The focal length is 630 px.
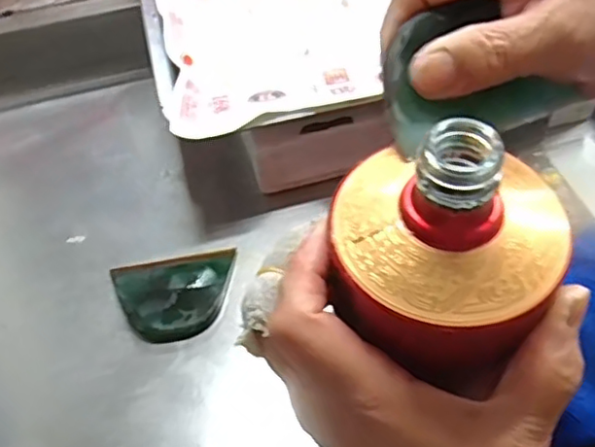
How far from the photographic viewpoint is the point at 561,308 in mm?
208

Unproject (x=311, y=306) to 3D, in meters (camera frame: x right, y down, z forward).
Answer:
(0.005, 0.028, 0.211)

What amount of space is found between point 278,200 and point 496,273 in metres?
0.270

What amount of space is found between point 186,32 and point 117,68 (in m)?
0.126

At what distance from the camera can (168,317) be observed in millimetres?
390

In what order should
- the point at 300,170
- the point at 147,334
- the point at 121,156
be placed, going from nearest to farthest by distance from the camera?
the point at 147,334 → the point at 300,170 → the point at 121,156

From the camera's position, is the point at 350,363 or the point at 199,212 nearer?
the point at 350,363

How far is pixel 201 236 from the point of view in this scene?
440 mm

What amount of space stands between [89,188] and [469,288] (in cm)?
35.9

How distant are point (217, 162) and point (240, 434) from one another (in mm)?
211

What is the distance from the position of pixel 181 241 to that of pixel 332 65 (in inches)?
6.65

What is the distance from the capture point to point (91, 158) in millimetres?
503

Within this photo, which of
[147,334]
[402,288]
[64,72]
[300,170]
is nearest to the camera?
[402,288]

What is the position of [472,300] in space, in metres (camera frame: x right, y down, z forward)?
(0.055, 0.024, 0.197)

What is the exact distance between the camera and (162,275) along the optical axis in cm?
41.6

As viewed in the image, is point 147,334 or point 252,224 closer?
point 147,334

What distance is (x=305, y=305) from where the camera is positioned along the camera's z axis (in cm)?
21.1

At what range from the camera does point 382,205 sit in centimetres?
21.7

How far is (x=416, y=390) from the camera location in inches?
8.36

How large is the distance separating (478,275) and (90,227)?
33.1 cm

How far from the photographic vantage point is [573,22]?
0.225m

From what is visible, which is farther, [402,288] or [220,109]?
[220,109]

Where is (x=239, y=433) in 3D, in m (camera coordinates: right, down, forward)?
(-0.033, 0.119, 0.353)
